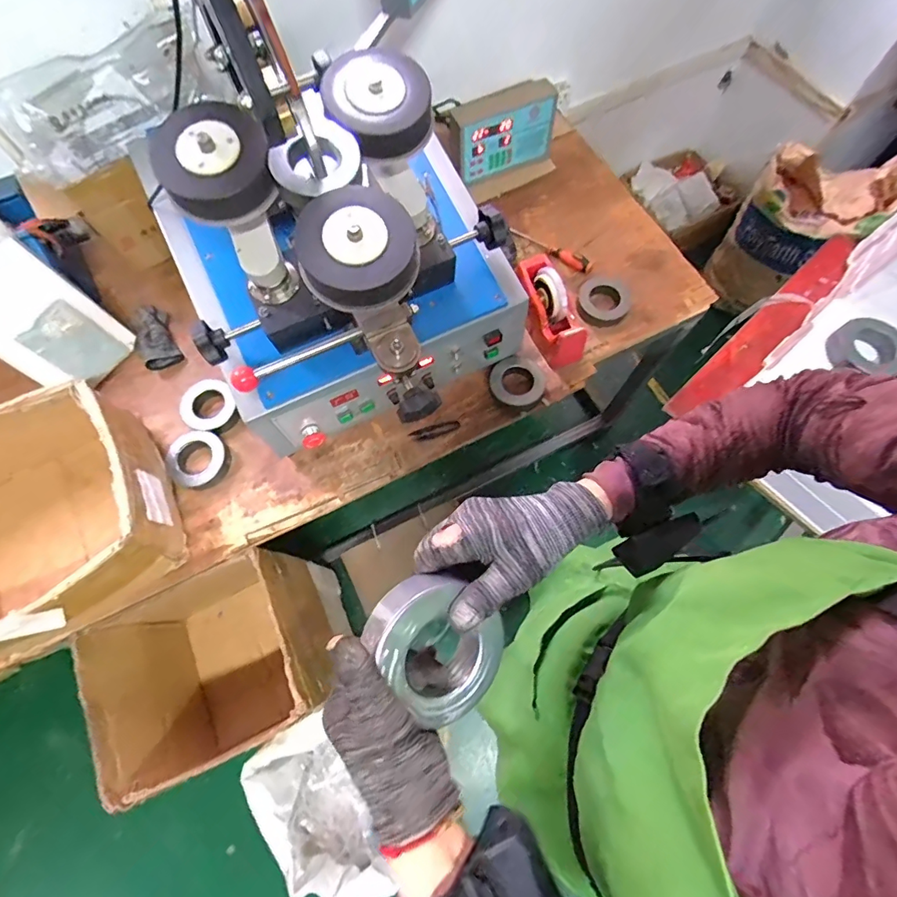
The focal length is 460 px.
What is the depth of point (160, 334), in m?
0.93
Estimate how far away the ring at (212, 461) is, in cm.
86.0
